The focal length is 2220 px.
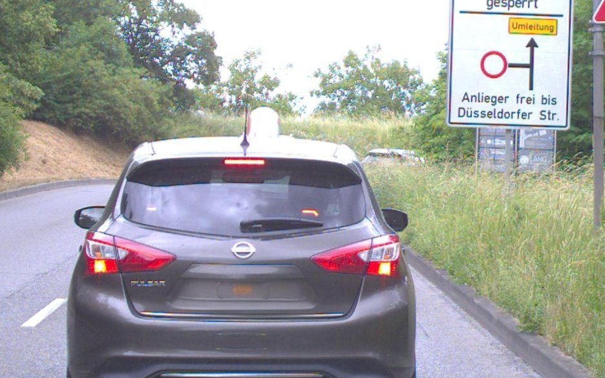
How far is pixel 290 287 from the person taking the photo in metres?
10.7

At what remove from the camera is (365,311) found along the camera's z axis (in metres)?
10.8

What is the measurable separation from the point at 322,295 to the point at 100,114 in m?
67.5

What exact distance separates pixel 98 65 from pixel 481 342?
2428 inches

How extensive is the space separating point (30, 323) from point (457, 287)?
6.24 metres

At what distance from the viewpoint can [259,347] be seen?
10615 mm

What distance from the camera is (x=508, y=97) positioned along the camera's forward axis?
92.9 feet

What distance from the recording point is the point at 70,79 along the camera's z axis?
76838mm

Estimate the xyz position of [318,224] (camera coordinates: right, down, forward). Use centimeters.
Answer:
(8, 17, 1083)

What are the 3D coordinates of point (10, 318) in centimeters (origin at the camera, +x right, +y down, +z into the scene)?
(-240, 106, 1843)

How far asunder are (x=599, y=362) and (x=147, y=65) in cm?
6678

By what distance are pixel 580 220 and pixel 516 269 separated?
6.01 ft

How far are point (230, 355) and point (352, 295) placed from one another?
0.66 metres

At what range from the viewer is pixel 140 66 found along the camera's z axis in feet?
261

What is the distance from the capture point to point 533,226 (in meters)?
21.3

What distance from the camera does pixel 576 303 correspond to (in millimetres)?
15136

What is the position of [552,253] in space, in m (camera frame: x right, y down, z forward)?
(1.96, 0.51, 17.39)

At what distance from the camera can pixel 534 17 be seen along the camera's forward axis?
28342 millimetres
